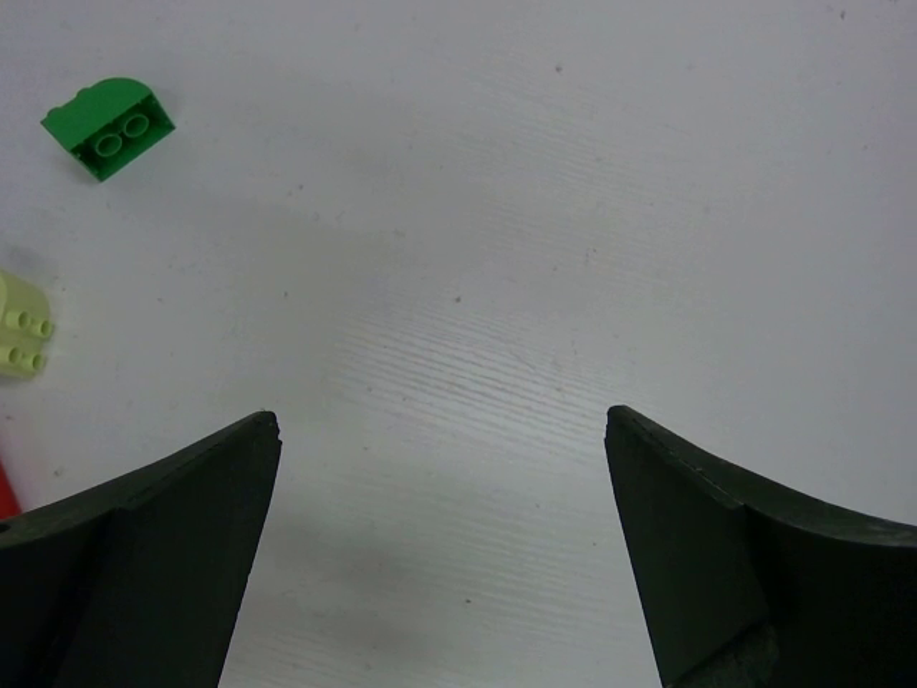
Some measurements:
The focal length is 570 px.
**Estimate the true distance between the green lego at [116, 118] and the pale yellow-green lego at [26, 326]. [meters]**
0.103 m

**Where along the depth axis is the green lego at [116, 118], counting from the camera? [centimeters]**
26.1 cm

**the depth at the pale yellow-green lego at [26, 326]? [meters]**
0.246 m

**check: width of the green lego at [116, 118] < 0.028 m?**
no

